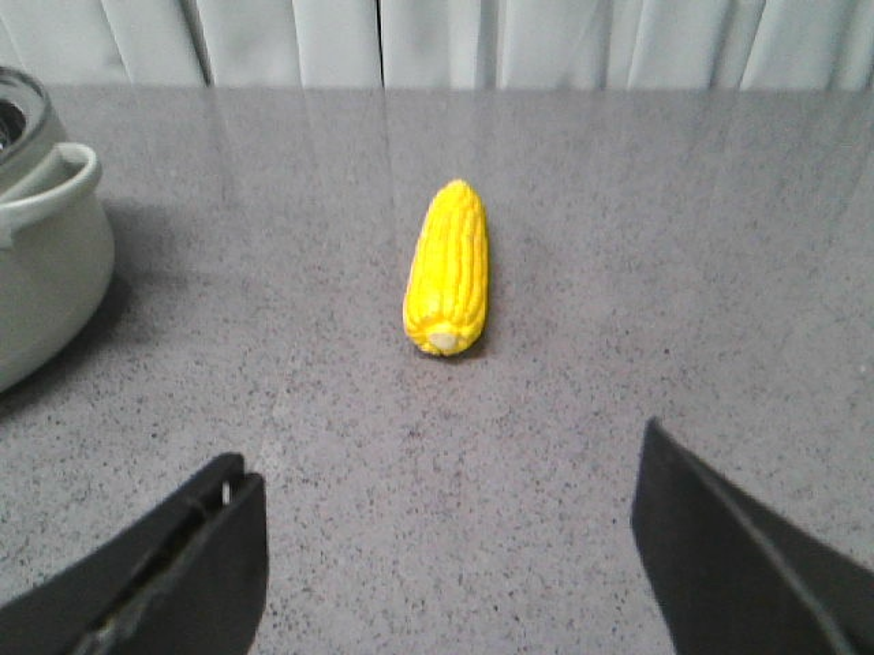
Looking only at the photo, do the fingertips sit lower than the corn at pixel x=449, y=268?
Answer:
Yes.
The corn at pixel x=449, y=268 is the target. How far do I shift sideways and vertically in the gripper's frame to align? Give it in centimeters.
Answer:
The gripper should go 0.6 cm right and 5.1 cm down.
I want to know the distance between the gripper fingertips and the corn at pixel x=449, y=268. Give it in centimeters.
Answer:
30.9 cm from the fingertips.
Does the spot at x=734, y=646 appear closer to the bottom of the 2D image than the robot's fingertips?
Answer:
Yes.
